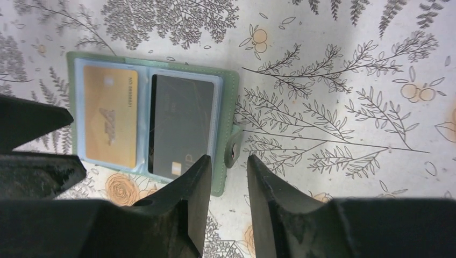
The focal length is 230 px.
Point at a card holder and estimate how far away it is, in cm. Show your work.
Position in the image: (122, 87)
Opposite edges: (144, 175), (158, 62)
Apparent span = √((158 − 144)² + (175 − 62)²) = 114 px
Actual span ≈ 9.9 cm
Distance from the camera = focal length × actual span ÷ apparent span = 230 × 9.9 ÷ 114 = 20.0 cm
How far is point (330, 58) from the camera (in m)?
0.157
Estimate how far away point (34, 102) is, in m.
0.161
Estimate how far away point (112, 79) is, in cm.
19.5
